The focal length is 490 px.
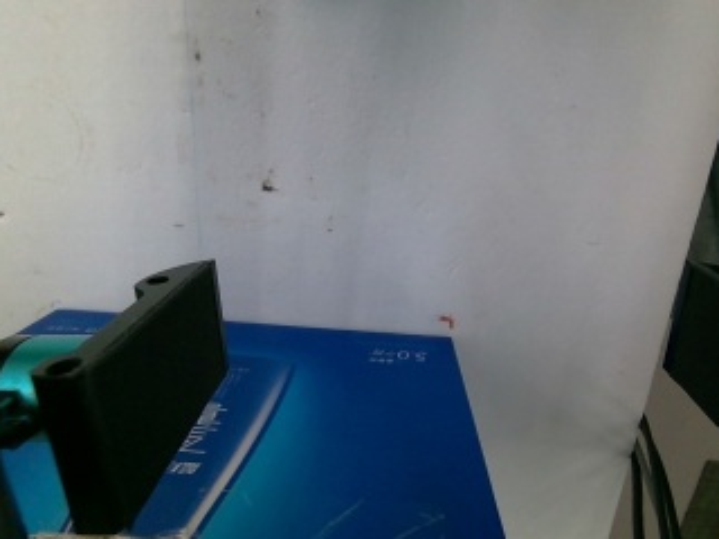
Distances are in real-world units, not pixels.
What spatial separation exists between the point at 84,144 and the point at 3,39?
60 mm

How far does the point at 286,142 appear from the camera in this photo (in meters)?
0.275

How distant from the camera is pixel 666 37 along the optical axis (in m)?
0.247

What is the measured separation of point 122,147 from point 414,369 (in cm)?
20.2

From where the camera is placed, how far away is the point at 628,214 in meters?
0.278

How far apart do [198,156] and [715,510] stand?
1422 mm

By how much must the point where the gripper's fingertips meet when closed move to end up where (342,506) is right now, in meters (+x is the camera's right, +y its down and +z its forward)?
(-0.026, 0.079, 0.066)

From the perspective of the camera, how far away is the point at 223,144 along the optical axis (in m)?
0.277

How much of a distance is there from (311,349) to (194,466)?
0.101m

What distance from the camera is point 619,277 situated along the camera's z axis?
0.954 ft

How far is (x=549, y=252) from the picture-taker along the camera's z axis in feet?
0.944

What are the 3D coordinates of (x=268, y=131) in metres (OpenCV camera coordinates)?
(-0.049, -0.076, 0.273)

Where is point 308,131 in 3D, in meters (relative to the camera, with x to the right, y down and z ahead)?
(-0.027, -0.076, 0.272)

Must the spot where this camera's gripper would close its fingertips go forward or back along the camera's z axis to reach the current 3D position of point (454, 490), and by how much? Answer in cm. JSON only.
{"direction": "forward", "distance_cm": 7.3}

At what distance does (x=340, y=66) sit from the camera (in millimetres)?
261

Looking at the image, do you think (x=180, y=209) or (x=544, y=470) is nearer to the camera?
(x=180, y=209)

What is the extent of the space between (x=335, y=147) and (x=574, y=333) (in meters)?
0.189

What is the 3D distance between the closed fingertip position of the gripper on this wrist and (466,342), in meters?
0.206

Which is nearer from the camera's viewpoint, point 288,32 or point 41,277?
point 288,32

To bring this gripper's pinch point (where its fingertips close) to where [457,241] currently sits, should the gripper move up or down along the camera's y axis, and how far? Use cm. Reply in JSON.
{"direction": "up", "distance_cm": 2.4}

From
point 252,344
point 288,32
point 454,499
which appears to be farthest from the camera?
point 252,344

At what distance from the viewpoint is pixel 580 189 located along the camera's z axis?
0.275 meters

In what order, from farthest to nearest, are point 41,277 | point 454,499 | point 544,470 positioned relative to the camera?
point 544,470 > point 41,277 > point 454,499

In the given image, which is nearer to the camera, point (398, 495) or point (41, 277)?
point (398, 495)

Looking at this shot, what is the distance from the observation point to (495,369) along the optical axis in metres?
0.314

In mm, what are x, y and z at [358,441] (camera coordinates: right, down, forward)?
(0, 74, 210)

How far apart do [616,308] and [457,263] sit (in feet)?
0.356
